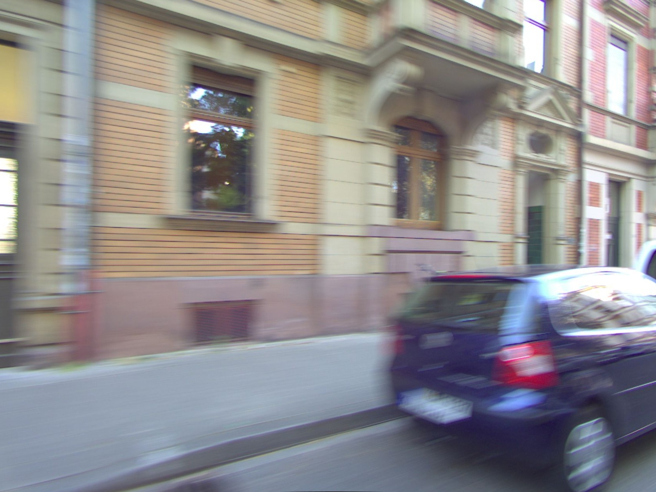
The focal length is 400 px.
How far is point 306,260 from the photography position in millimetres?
6407

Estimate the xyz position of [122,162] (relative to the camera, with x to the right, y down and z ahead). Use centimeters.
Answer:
(-257, -100, 510)

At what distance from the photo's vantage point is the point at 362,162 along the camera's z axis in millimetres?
6783

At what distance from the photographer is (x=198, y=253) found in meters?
5.53

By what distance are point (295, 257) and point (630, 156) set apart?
35.2 feet

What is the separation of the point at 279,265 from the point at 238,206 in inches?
47.0

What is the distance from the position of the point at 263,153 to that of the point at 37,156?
2.74 m

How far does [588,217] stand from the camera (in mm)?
10362

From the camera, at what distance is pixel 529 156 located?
9045mm

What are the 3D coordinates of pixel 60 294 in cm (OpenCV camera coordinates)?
(-306, 54, 468)

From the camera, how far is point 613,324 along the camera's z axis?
9.57 feet

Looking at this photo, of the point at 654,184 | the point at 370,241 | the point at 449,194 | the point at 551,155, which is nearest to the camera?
the point at 370,241

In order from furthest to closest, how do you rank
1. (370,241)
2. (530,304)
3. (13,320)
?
(370,241)
(13,320)
(530,304)

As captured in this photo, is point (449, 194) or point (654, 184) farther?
point (654, 184)

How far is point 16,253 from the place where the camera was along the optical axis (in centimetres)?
470

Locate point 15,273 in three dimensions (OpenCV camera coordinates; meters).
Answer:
(-3.58, 0.31, 4.69)

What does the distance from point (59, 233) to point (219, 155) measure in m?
6.85

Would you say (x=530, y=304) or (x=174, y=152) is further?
(x=174, y=152)

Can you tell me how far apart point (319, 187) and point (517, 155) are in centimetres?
503

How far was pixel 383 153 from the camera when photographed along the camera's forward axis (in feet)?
23.0

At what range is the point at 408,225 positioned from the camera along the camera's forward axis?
7.52m

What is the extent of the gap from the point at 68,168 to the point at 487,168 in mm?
7273

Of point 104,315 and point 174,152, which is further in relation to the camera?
point 174,152
